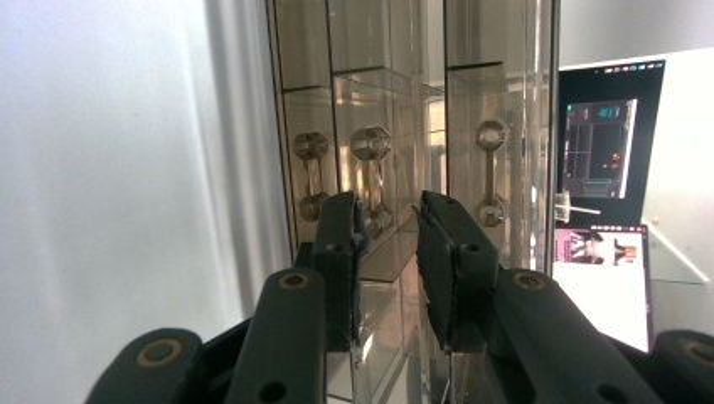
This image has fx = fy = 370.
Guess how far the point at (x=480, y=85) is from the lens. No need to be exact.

5 inches

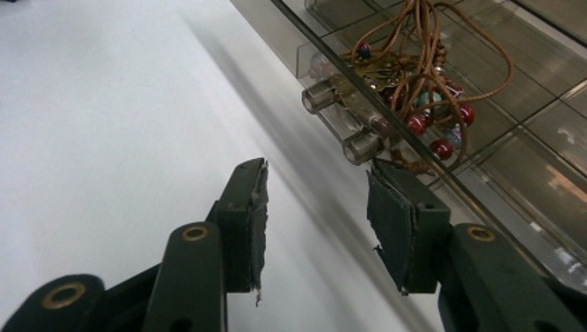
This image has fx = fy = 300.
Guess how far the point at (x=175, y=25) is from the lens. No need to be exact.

8 inches

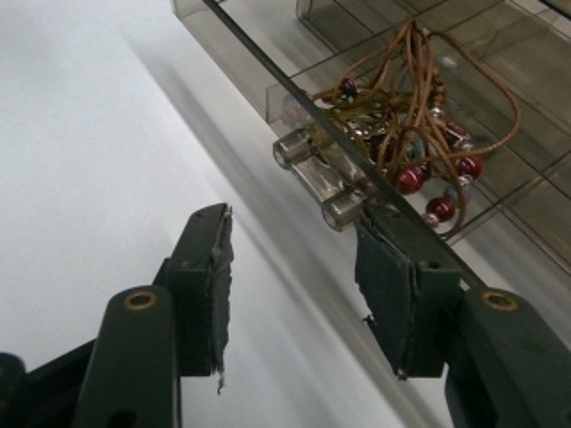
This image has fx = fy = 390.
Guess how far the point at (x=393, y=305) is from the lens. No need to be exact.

3 inches

